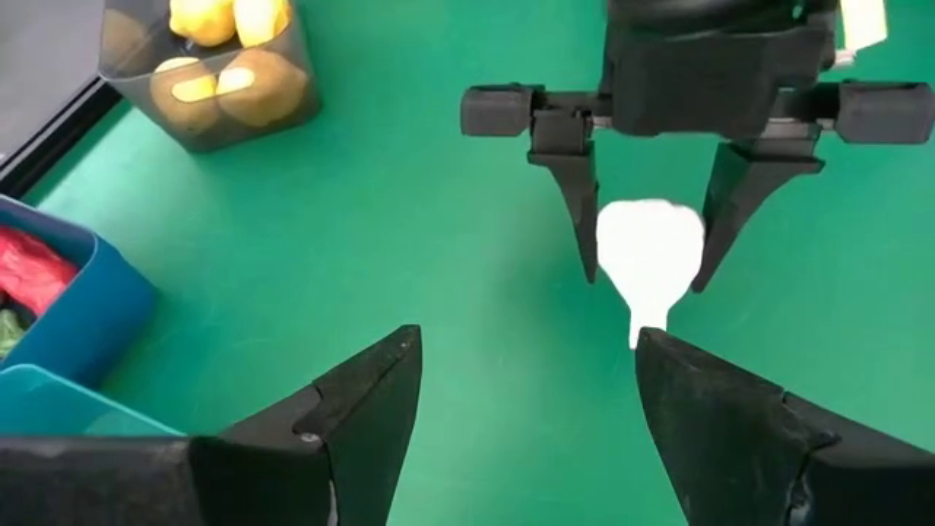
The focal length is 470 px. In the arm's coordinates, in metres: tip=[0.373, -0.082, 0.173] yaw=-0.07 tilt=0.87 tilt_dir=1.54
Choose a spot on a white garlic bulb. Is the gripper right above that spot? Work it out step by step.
White garlic bulb: at (646, 253)
Going straight down, the gripper lands at: (503, 464)
Offset right in the picture ~ 0.069 m
Offset up in the picture ~ 0.082 m
Picture right, in the arm's axes = (cos(yaw), sin(yaw)) = (cos(-0.07), sin(-0.07)) = (0.998, -0.070)
Picture up, in the arm's axes = (-sin(yaw), cos(yaw)) = (0.070, 0.998)
Move = offset right * picture right + offset up * picture up = 0.069 * (0.998, -0.070) + 0.082 * (0.070, 0.998) = (0.075, 0.077) m
New position = tip + move = (0.373, -0.082) + (0.075, 0.077) = (0.448, -0.005) m
Distance to move = sqrt(0.075**2 + 0.077**2) = 0.107 m
Lined up (within 0.02 m)? 0.107 >= 0.02, so no
